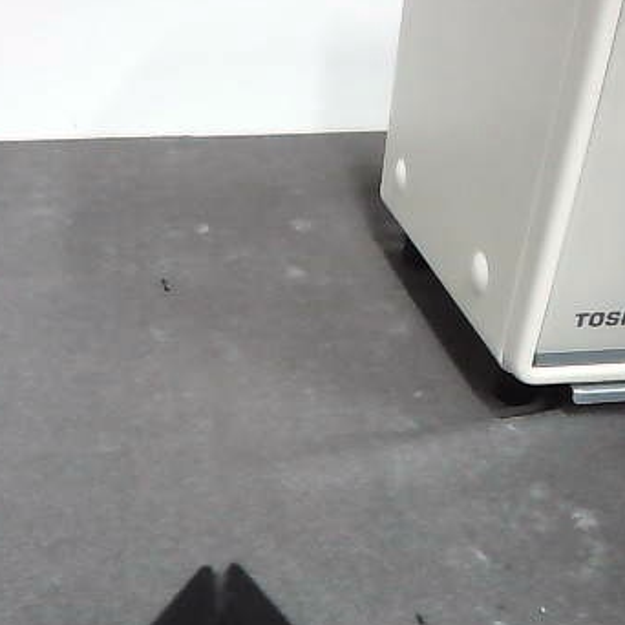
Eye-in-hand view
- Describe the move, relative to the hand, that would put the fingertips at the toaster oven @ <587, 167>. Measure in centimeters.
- Right 13 centimeters; up 4 centimeters; forward 19 centimeters
